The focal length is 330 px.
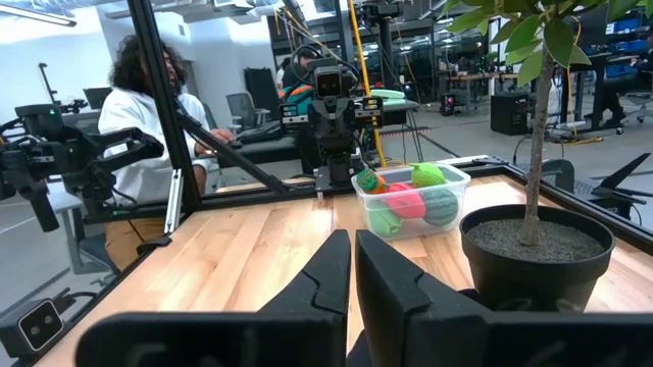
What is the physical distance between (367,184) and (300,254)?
0.158 m

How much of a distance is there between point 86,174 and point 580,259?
90.8 centimetres

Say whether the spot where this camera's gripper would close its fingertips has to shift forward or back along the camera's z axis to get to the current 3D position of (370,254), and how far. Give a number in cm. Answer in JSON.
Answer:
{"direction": "back", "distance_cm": 2.4}

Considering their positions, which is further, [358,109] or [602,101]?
[602,101]

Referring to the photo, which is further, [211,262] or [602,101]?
[602,101]

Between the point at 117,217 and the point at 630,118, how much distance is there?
205.33 inches

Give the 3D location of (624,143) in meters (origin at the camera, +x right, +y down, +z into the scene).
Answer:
(2.972, -0.420, 3.241)

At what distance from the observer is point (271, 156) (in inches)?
45.24

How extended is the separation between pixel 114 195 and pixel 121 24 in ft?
13.568

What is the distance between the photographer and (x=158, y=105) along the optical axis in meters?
0.708

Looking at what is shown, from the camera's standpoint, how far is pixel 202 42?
14.754ft

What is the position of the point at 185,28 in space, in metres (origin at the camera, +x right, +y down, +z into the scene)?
(-1.859, -2.120, 4.423)

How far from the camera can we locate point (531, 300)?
27.3 centimetres

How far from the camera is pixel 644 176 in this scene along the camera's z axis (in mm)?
2494

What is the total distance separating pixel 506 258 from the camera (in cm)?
26.8

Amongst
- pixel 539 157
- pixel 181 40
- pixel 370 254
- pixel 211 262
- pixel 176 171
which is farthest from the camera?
pixel 181 40

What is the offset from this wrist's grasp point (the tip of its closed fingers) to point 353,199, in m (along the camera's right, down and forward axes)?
(0.054, 0.011, 0.606)

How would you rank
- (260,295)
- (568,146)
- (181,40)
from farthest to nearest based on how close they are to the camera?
(181,40) > (568,146) > (260,295)

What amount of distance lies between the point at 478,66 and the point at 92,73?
4.992 m

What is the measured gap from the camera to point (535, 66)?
282 millimetres

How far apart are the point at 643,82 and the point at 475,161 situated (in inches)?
155.58

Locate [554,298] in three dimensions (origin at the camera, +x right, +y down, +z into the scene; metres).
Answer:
(0.187, 0.091, 0.266)

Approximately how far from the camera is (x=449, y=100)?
4911 mm

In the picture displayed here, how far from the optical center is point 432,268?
0.434 m

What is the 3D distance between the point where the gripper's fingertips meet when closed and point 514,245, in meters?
0.266

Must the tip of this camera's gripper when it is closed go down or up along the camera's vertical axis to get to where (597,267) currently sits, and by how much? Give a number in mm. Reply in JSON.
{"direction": "down", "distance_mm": 45}

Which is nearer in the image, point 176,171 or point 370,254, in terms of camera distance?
point 370,254
